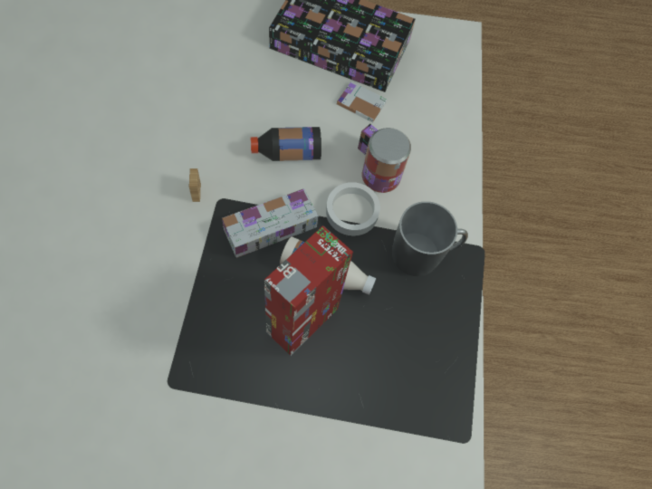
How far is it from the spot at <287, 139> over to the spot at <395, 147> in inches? 7.7
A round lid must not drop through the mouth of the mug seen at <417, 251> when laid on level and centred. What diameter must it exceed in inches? 3.5
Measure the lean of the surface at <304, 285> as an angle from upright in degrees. 90
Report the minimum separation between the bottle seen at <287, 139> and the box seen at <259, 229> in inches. 2.8
